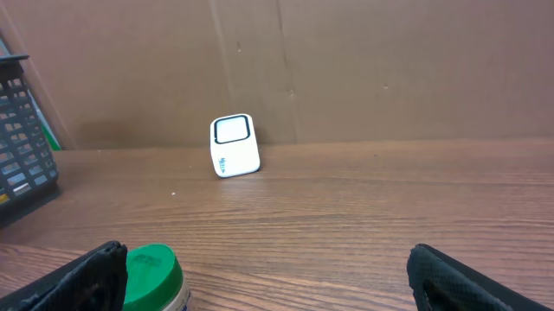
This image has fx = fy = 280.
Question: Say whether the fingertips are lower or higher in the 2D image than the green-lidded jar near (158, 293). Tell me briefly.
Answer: The fingertips are higher in the 2D image.

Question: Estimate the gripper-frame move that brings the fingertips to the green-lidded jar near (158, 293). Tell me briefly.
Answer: Approximately 0.093m to the left, 0.123m down and 0.085m forward.

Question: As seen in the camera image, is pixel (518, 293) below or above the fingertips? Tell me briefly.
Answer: In the camera image, pixel (518, 293) is below the fingertips.

